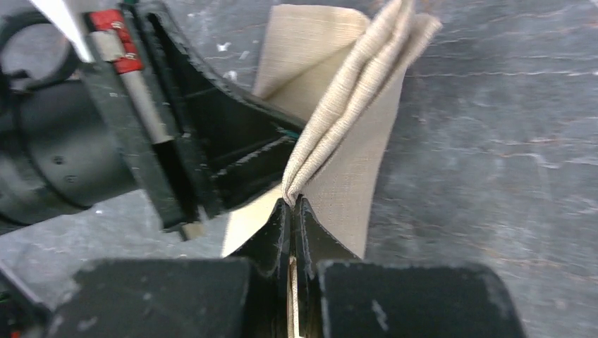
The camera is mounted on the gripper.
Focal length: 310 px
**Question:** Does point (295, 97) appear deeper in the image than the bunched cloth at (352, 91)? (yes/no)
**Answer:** yes

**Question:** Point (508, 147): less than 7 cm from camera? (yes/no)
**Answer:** no

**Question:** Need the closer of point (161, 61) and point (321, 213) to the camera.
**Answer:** point (161, 61)

